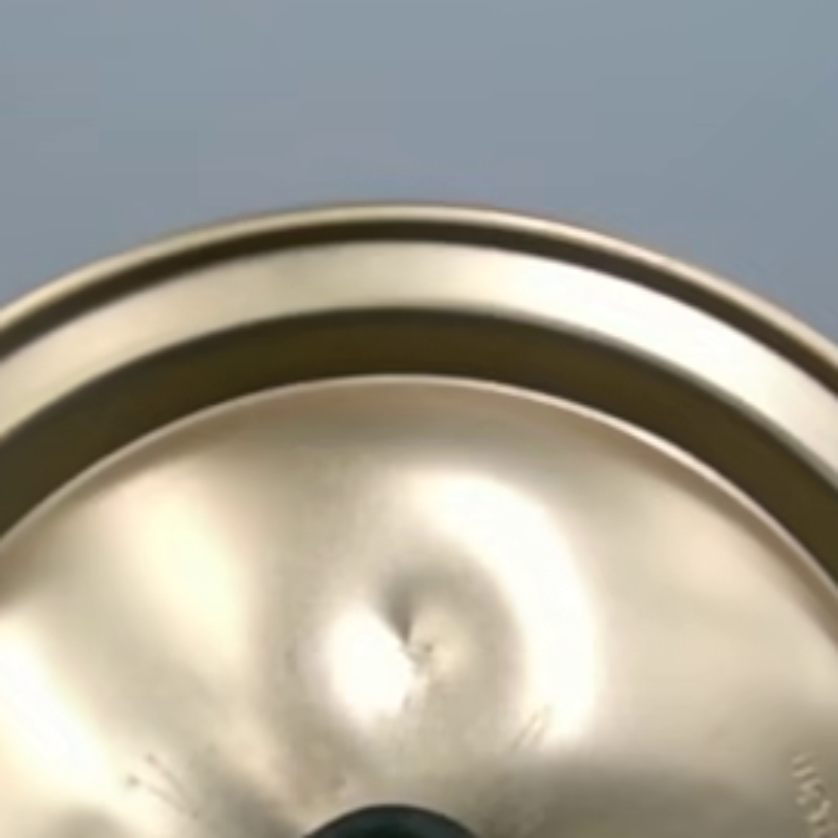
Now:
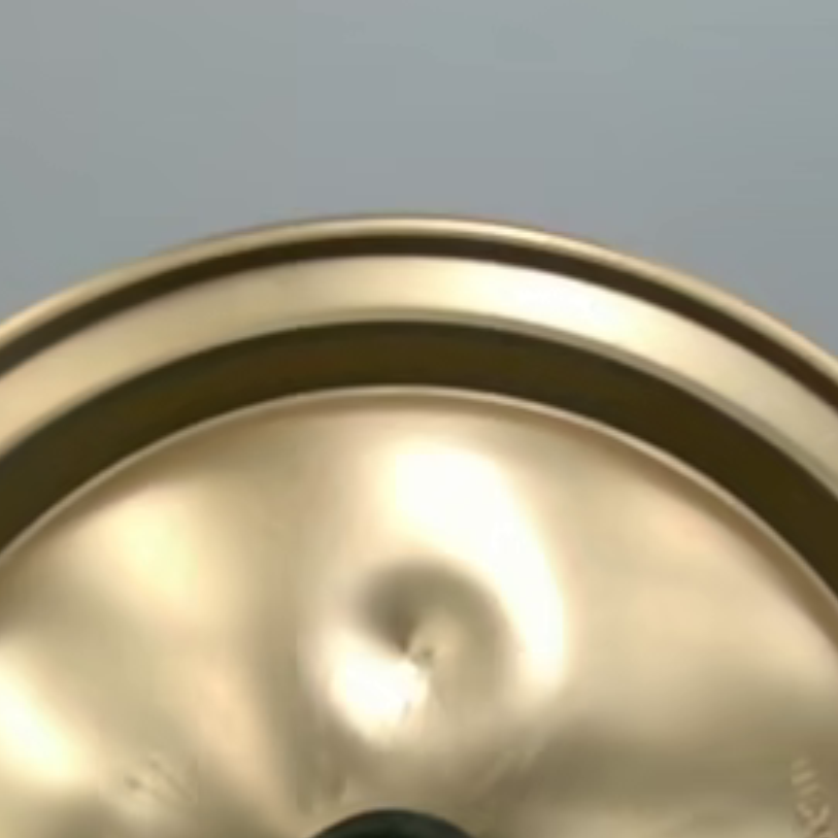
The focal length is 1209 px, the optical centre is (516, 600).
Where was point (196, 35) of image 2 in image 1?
out of view
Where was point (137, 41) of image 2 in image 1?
out of view
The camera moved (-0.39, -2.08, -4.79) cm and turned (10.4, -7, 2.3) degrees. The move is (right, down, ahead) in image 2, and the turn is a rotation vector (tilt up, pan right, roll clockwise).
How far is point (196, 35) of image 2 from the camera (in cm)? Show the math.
Match in image 1: out of view, so can't triangulate
Depth by eye ≈ 35.7 cm
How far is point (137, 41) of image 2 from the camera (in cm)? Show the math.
Match in image 1: out of view, so can't triangulate
Depth by eye ≈ 35.7 cm
